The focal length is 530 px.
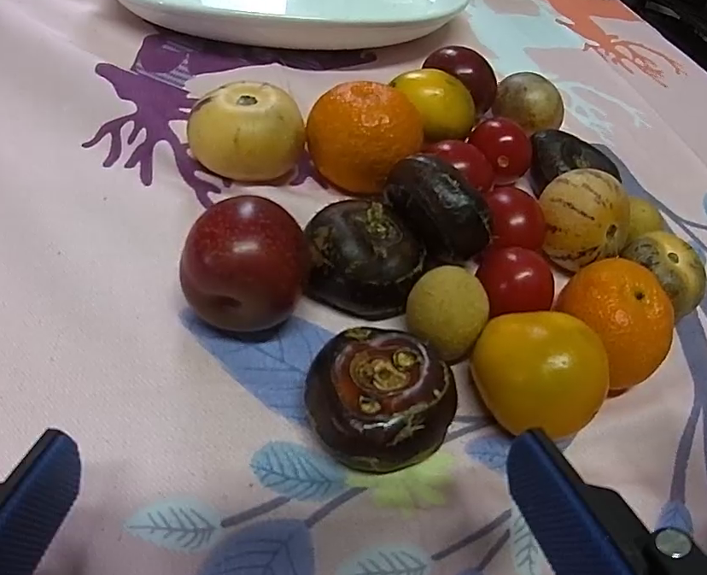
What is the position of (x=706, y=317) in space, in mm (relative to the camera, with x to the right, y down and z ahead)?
(167, 14, 206)

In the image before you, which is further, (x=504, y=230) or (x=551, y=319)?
(x=504, y=230)

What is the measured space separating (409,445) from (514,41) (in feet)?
1.059

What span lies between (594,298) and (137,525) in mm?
152

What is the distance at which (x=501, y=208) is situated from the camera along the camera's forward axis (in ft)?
0.607

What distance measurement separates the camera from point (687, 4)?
37.97 inches

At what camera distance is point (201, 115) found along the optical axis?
0.595 feet

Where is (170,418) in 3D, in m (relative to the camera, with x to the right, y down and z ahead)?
(-0.051, 0.037, 0.139)

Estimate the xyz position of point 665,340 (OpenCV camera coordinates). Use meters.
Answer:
(0.108, 0.018, 0.158)

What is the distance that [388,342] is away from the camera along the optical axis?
0.477ft

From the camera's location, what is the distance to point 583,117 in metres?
0.289

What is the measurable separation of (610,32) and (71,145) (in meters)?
0.433

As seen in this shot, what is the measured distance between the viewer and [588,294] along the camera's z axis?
0.160 m

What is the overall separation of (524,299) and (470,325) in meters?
0.023

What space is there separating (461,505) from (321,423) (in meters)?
0.047

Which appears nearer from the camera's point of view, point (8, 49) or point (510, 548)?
point (510, 548)

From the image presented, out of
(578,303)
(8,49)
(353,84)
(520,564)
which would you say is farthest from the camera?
(8,49)

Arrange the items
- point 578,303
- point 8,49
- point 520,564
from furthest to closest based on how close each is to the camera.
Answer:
point 8,49 > point 578,303 > point 520,564

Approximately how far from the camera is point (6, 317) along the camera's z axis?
5.74 inches

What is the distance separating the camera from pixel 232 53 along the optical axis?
0.261 m

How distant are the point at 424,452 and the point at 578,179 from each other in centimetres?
12.1

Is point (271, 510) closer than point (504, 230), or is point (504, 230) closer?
point (271, 510)

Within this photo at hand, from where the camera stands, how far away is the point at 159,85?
8.84 inches
